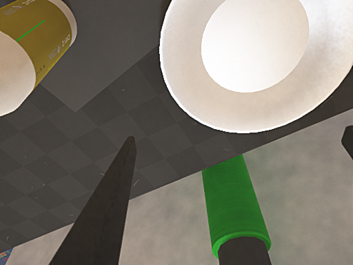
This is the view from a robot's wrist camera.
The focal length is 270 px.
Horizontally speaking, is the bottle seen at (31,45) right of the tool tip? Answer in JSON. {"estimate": false}
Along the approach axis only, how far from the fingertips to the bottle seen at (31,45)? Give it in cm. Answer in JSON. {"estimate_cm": 6.4}
